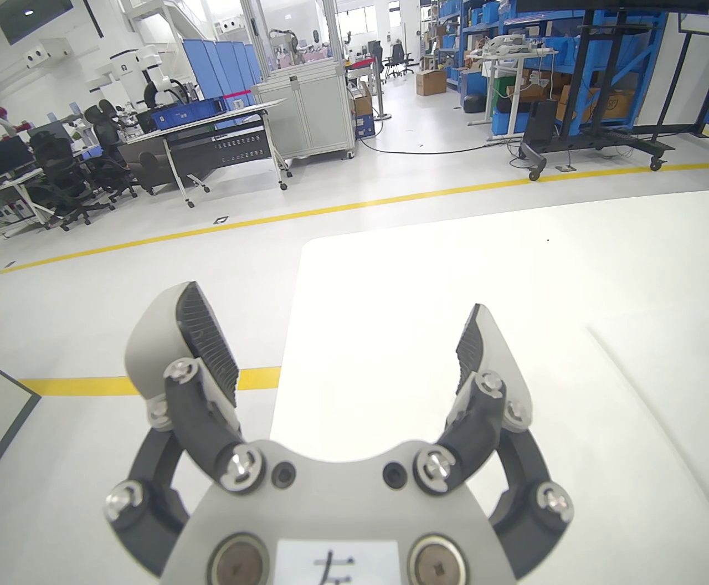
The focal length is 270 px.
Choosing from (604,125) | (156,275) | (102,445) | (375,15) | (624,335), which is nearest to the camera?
(624,335)

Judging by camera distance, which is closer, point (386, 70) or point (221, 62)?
point (221, 62)

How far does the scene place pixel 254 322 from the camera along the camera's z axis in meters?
1.42

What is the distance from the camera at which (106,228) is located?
111.61 inches

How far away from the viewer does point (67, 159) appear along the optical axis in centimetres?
293.8

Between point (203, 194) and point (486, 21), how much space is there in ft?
14.74

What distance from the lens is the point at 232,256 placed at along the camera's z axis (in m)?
1.94

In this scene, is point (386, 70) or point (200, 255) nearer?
point (200, 255)

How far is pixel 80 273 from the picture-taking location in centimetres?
217.9

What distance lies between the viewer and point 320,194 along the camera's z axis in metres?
2.45

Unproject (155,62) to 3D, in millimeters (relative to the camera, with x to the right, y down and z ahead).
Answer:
(-2047, -2506, 2636)

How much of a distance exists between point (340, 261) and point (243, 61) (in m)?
8.05

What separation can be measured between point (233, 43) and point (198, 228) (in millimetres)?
6164

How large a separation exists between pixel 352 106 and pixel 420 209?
2031 millimetres

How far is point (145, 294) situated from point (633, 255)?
7.523ft

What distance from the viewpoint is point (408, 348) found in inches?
12.78

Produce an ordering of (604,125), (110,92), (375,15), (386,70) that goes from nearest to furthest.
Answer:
1. (604,125)
2. (110,92)
3. (375,15)
4. (386,70)

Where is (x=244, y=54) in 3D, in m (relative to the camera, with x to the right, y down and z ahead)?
(-2.340, -5.619, 5.894)

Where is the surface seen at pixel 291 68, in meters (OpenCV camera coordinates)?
(-0.534, -2.269, 2.574)

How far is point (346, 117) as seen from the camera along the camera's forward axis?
2.86 metres

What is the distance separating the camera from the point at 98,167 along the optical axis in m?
3.32

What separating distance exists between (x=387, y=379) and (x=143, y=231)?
10.303ft
